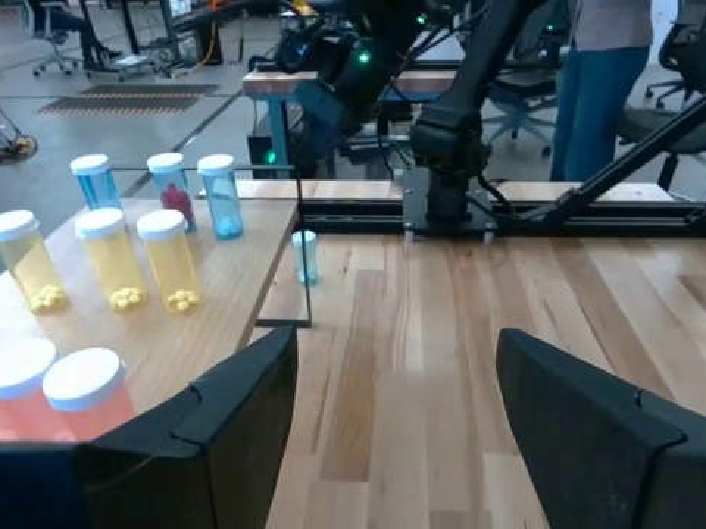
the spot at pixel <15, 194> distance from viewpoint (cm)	277
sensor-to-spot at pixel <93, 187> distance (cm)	36
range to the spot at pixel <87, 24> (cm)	496
